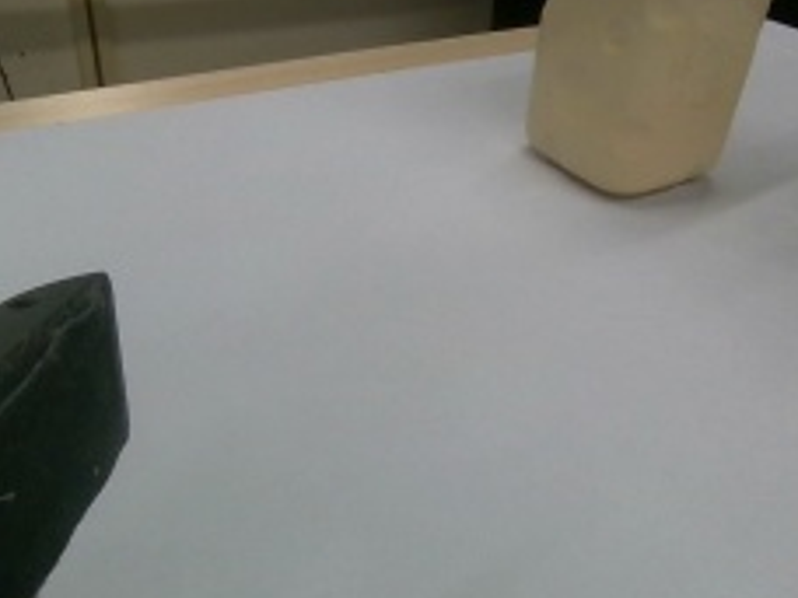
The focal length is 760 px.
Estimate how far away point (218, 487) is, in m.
0.211
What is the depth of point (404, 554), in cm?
19.7
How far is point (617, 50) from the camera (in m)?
0.332
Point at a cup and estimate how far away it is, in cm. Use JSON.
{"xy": [649, 29], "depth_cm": 32.0}
